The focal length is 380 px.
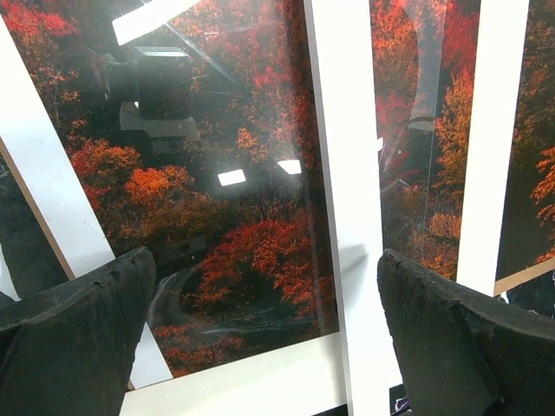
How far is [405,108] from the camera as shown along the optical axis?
0.540 ft

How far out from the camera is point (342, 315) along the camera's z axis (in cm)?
18.3

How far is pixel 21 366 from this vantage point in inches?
2.70

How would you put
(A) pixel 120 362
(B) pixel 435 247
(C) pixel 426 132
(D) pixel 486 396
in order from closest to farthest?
(D) pixel 486 396 → (A) pixel 120 362 → (C) pixel 426 132 → (B) pixel 435 247

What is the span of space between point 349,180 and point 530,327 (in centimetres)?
9.8

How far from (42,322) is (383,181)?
14.2cm

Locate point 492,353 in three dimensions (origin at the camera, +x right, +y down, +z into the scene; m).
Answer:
(0.042, 0.028, 0.073)

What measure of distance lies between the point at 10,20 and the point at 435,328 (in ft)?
0.508

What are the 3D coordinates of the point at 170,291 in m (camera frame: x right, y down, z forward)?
(-0.045, 0.035, 0.158)

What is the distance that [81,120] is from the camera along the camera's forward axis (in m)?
0.129

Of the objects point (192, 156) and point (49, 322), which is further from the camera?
point (192, 156)

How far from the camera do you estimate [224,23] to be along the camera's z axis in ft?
0.436

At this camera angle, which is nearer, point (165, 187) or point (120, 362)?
point (120, 362)

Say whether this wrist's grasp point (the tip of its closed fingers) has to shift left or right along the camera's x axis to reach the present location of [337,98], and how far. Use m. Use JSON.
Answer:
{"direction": "right", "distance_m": 0.029}

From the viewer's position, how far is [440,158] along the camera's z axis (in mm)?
178

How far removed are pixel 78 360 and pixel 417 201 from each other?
0.154 meters

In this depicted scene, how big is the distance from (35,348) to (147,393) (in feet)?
0.370

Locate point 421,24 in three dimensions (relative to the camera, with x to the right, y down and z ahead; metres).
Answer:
(0.060, -0.076, 0.155)

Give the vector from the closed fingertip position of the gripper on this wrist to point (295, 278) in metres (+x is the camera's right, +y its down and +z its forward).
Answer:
(0.013, 0.014, 0.025)

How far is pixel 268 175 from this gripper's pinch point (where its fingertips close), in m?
0.033

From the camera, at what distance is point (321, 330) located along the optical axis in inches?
7.42

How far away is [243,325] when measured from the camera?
0.569 ft

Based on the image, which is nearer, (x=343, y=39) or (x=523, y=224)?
(x=343, y=39)

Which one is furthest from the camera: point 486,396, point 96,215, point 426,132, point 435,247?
point 435,247

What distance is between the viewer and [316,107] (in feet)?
0.499

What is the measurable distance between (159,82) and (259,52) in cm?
3.9

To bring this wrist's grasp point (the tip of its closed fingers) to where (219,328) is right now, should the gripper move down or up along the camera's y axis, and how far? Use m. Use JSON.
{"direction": "down", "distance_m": 0.036}
